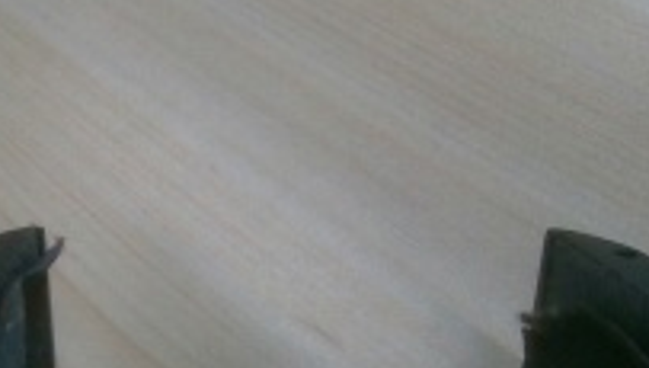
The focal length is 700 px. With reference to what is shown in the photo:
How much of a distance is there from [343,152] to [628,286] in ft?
0.237

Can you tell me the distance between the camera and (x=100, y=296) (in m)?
0.129

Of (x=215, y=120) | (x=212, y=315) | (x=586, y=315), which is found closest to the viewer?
(x=586, y=315)

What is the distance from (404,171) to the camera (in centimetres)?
14.2

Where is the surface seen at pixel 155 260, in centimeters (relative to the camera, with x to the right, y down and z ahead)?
(-3.3, 1.5, 13.3)

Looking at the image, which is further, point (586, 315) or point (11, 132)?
point (11, 132)

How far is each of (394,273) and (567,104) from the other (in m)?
0.051

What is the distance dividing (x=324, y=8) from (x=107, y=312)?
0.084 meters

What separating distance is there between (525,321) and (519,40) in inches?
2.51

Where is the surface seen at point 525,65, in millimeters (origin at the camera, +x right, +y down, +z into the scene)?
(41, -25, 154)

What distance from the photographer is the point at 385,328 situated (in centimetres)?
12.6

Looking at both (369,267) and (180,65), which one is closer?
(369,267)

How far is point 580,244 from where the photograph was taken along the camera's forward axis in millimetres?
90

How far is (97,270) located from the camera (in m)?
0.132

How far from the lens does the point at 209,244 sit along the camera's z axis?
134 mm

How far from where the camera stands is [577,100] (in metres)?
0.150

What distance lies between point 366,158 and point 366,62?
24 millimetres

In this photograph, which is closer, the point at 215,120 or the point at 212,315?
the point at 212,315

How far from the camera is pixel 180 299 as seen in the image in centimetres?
12.9

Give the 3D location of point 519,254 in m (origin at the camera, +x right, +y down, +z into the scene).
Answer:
(0.035, 0.013, 0.133)

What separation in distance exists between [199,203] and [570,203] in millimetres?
71

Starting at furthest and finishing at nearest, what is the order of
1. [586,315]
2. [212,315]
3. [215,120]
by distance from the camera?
[215,120]
[212,315]
[586,315]

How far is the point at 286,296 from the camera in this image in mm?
129
